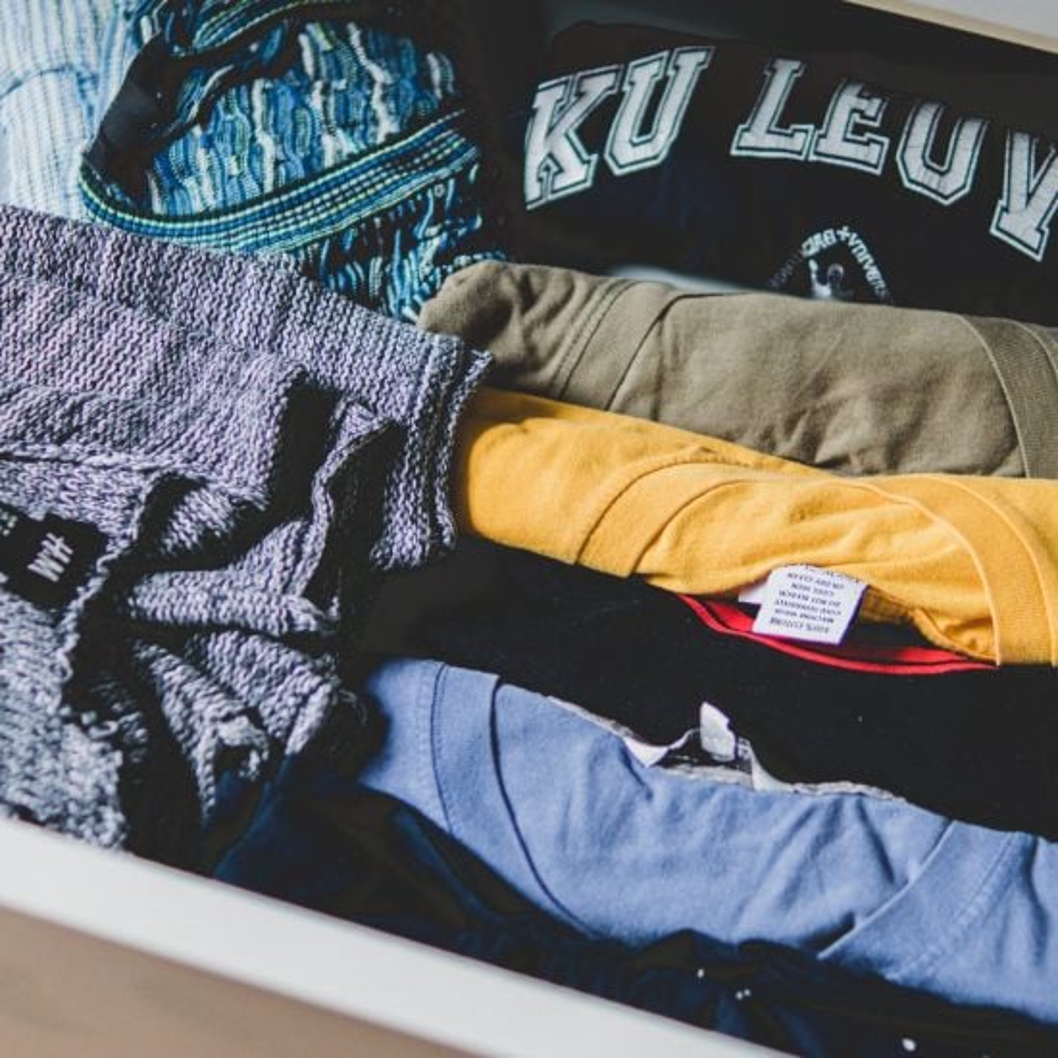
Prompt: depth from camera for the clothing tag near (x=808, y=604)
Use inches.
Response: 26.1 inches

